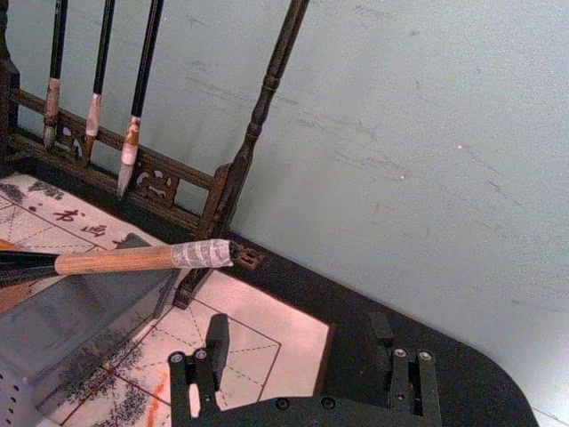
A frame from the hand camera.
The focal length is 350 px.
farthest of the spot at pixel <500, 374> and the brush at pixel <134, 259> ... the spot at pixel <500, 374>
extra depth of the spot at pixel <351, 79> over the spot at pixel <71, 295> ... 15.4 cm
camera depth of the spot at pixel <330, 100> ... 37.7 cm
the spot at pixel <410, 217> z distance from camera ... 39.8 cm
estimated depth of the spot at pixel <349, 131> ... 38.2 cm
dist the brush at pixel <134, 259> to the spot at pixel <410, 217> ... 30.5 cm
